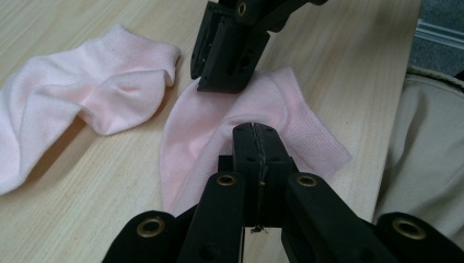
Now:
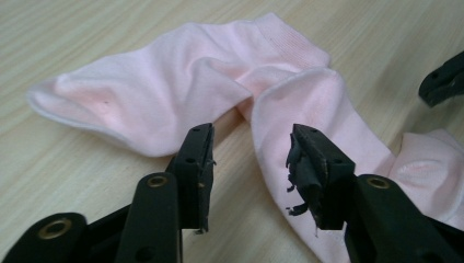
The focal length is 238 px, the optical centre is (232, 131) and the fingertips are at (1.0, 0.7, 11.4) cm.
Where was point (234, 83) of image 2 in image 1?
[62, 102]
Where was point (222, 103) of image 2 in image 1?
[57, 124]
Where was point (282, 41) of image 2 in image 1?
[124, 47]
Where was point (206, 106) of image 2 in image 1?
[36, 133]
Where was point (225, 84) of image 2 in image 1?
[53, 106]
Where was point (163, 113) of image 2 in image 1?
[10, 151]
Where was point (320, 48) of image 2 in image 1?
[163, 43]
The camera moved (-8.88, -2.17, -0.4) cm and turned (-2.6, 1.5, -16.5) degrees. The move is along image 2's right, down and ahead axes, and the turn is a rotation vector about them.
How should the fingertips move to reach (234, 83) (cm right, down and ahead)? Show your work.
Same point in image 1: (62, 102)
Lens distortion: small
Corrected for the turn = (62, 102) rotated by (2.6, -1.5, 16.5) degrees = (68, 41)
Disparity in x = 68 − 234 = -166 px
Pixels from centre = 68 − 232 = -164 px
Depth = (focal length × move right − pixels from centre × move ahead) ÷ disparity = (238 × (-8.88) − (-164) × (-0.4)) ÷ (-166) = (-2113.44 − 65.6) ÷ (-166) = -2179.04 ÷ (-166) = 13.1 cm
Right of the camera = (x − centre x) × depth ÷ focal length = (234 − 232) × 13.1 ÷ 238 = 0.1 cm
Down from the camera = (y − centre y) × depth ÷ focal length = (83 − 131) × 13.1 ÷ 238 = -2.6 cm
From the fingertips = (right, down, depth) − fingertips = (0.1, -2.6, 13.1) − (1.0, 0.7, 11.4) = (-0.9, -3.3, 1.7) cm
Between the fingers? no
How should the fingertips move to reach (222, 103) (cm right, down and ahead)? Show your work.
Same point in image 1: (57, 124)
Lens distortion: small
Corrected for the turn = (57, 124) rotated by (2.6, -1.5, 16.5) degrees = (57, 61)
Disparity in x = 57 − 222 = -165 px
Pixels from centre = 57 − 232 = -175 px
Depth = (focal length × move right − pixels from centre × move ahead) ÷ disparity = (238 × (-8.88) − (-175) × (-0.4)) ÷ (-165) = (-2113.44 − 70) ÷ (-165) = -2183.44 ÷ (-165) = 13.2 cm
Right of the camera = (x − centre x) × depth ÷ focal length = (222 − 232) × 13.2 ÷ 238 = -0.6 cm
Down from the camera = (y − centre y) × depth ÷ focal length = (103 − 131) × 13.2 ÷ 238 = -1.6 cm
From the fingertips = (right, down, depth) − fingertips = (-0.6, -1.6, 13.2) − (1.0, 0.7, 11.4) = (-1.6, -2.3, 1.8) cm
Between the fingers? no
